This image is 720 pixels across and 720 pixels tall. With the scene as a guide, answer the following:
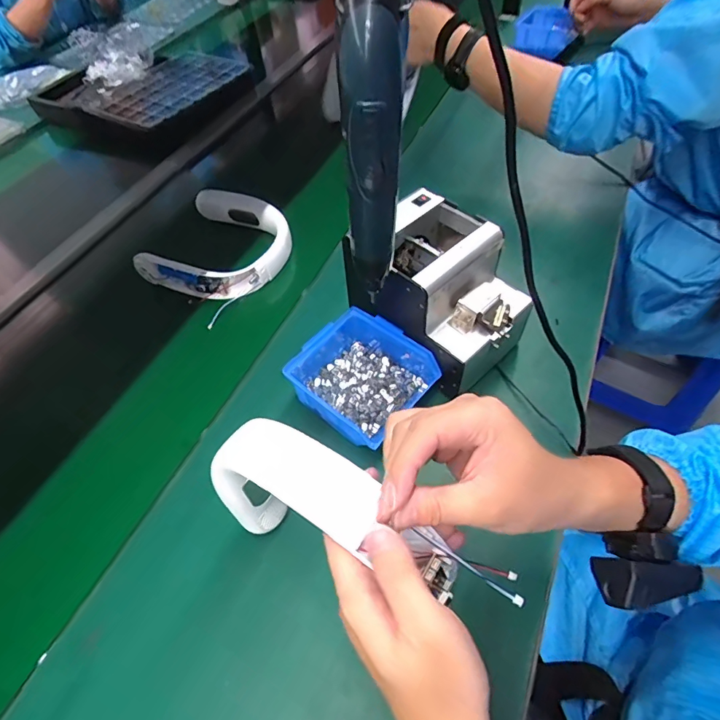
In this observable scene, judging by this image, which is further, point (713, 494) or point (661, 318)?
point (661, 318)

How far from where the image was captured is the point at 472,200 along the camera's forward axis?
78.1 cm

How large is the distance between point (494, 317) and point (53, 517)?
74.5 cm

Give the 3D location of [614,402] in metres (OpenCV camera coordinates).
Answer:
(0.706, 0.118, 1.227)

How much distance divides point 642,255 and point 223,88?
38.21 inches

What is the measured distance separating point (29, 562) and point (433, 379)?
26.49 inches

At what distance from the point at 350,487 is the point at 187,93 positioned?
1110mm

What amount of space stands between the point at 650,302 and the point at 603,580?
69.7 centimetres

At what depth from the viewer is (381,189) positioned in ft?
0.907

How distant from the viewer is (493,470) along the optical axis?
0.800 feet

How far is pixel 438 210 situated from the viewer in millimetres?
519

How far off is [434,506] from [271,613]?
27.7cm

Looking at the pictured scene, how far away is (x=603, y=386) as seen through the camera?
3.980 ft

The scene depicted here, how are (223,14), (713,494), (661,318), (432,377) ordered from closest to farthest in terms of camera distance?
1. (713,494)
2. (432,377)
3. (661,318)
4. (223,14)

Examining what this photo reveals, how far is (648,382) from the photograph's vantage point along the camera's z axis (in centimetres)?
140.9

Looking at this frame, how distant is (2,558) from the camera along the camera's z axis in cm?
65.2

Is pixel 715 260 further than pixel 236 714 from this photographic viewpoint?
Yes

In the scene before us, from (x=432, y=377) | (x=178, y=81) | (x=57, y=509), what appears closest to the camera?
(x=432, y=377)

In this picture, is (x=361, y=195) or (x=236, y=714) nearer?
(x=361, y=195)

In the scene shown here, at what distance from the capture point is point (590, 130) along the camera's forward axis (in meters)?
0.621

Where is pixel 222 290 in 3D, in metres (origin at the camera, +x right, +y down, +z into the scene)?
(-0.204, -0.103, 0.657)

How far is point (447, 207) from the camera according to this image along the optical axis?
0.518 metres

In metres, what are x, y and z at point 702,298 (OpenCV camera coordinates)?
(0.608, -0.109, 0.784)
